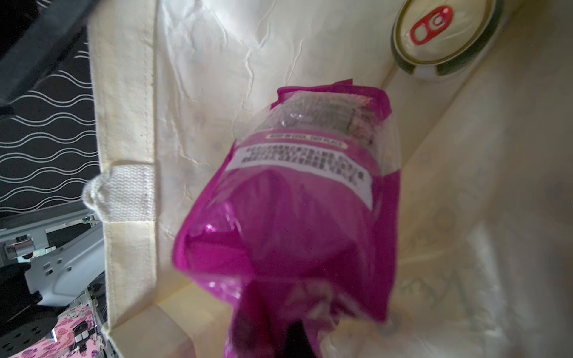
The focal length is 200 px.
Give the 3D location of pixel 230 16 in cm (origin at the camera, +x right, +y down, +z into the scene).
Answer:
(-3.2, -10.3, 14.0)

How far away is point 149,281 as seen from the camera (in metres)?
0.165

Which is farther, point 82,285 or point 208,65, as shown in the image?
point 82,285

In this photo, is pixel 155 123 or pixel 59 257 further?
pixel 59 257

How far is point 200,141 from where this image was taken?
16.8 centimetres

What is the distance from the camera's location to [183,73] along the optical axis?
0.463 ft

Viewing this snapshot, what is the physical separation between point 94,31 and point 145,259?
0.145 meters

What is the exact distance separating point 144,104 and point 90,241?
28.6 centimetres

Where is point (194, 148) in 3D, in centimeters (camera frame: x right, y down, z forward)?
(-6.7, -2.0, 16.6)

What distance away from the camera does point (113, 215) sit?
139mm

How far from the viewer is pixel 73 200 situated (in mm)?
518

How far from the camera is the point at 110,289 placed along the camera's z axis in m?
0.148

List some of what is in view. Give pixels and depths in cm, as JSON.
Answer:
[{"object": "green drink can", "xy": [446, 37], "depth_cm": 14.0}]

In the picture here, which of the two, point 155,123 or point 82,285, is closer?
point 155,123

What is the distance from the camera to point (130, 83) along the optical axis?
12.4 centimetres

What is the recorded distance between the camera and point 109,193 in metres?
0.134

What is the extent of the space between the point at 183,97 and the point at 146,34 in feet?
0.128

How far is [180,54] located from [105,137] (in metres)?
0.070
